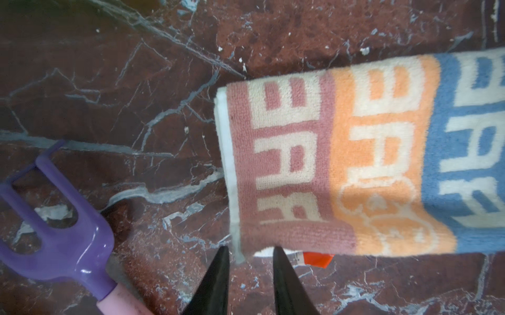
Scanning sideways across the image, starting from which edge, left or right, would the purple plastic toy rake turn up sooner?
left

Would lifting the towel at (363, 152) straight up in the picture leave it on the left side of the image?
no

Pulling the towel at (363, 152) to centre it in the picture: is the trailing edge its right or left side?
right

